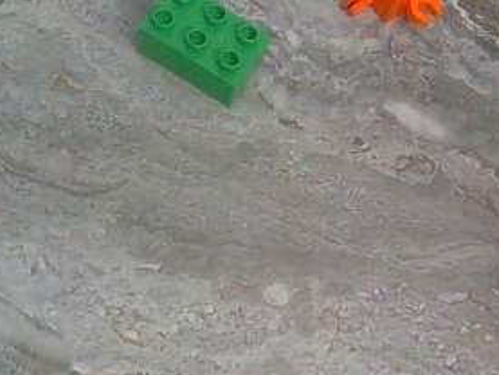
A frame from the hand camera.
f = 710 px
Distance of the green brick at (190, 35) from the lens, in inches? The green brick at (190, 35) sits about 11.9 in away.
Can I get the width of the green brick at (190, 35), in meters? About 0.049 m.
